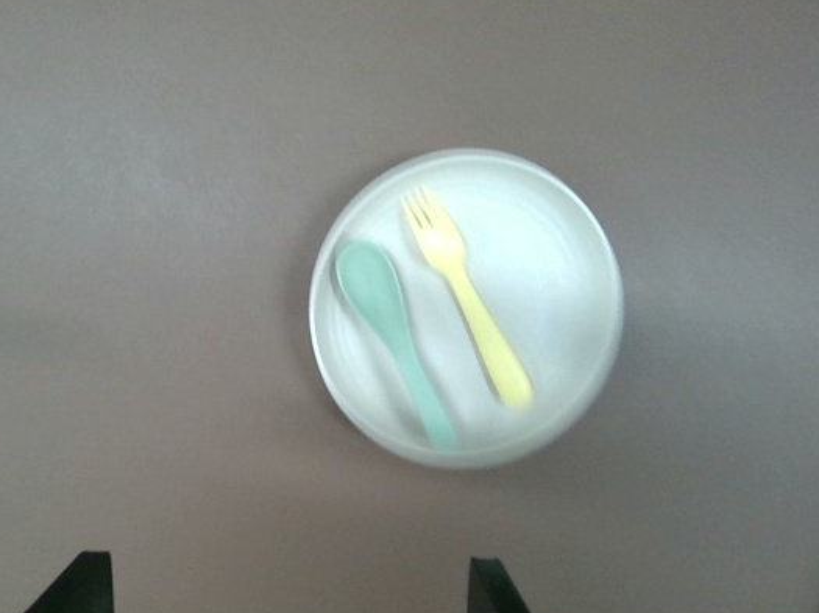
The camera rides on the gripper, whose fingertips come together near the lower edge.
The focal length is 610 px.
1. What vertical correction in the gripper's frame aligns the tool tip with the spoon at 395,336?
2.3 in up
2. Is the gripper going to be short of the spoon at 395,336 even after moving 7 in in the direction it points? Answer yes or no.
Yes
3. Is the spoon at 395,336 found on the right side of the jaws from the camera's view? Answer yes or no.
Yes
